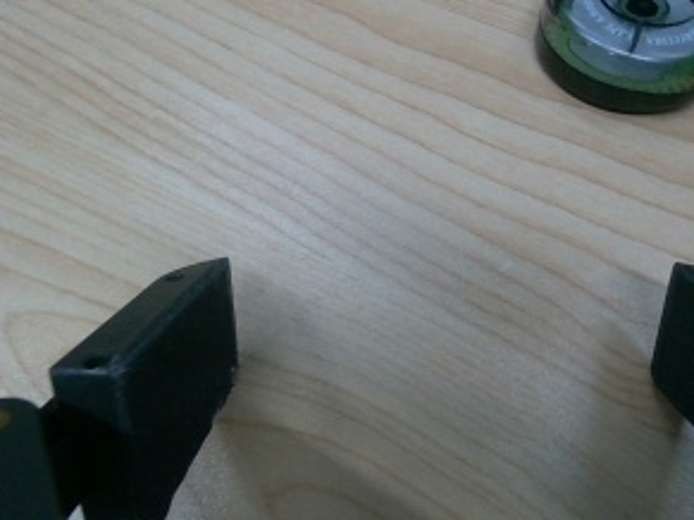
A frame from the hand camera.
what depth is the spot at pixel (354,8) at
[millimetres]
152 mm.
Camera distance of the spot at pixel (583,282) (millimetres)?
106 mm.
camera to the spot at pixel (628,137) distance pls
[millimetres]
123 mm.
Nearer to camera: the spot at pixel (652,344), or the spot at pixel (370,108)?
The spot at pixel (652,344).
Estimate the true distance between the spot at pixel (354,8) and the spot at pixel (652,344). [millimetres]
120 mm.
Calculate the distance from the spot at pixel (540,91) to the spot at pixel (370,108). [millimetres]
44 mm.
